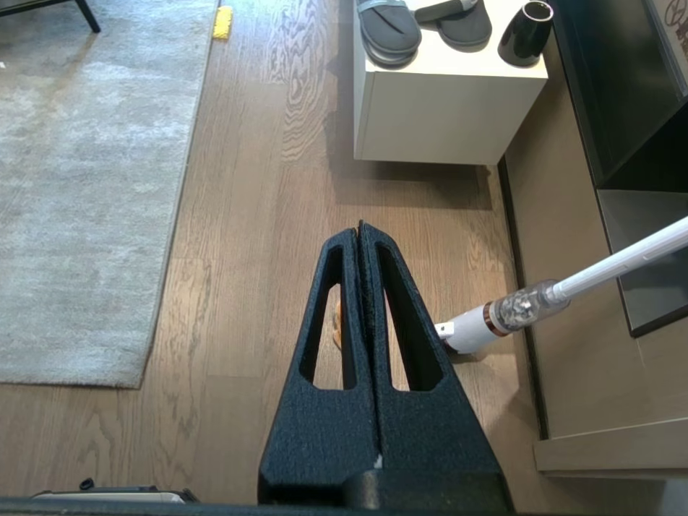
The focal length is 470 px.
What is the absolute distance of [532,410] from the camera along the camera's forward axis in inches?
42.35

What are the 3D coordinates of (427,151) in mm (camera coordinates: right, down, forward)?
(210, -276, 1207)

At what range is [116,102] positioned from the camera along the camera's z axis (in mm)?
1378

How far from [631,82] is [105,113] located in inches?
52.97

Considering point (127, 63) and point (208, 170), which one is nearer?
point (208, 170)

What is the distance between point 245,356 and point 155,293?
28.1 centimetres

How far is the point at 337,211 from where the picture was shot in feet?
4.198

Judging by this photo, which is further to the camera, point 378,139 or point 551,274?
point 378,139

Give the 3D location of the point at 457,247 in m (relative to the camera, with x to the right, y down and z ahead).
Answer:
(0.300, -0.029, 1.259)

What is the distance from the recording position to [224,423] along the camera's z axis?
101.9 cm

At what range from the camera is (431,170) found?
4.485ft

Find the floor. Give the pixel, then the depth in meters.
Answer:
(247, 303), 1.144 meters

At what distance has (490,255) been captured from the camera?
1.258 m

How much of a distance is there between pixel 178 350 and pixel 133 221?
0.386 m

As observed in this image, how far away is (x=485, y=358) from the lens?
1.125 meters

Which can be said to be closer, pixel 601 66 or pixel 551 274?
pixel 601 66

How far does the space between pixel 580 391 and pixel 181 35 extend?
5.100 ft

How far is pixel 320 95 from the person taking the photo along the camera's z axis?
1.461 meters
